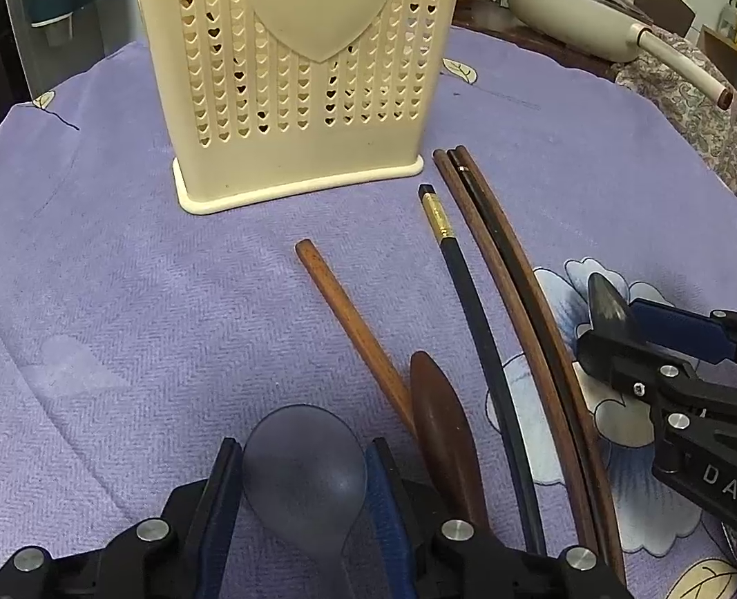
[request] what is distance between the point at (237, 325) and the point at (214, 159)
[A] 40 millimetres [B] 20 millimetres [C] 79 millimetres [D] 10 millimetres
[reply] C
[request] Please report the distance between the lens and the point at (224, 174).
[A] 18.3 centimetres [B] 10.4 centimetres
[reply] A
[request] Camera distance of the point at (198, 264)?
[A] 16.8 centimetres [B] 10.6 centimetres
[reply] A
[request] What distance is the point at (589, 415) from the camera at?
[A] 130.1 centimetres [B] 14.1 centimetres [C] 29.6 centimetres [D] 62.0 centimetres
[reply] B
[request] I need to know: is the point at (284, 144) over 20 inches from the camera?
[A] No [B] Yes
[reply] A
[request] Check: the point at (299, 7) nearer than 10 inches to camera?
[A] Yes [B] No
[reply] A
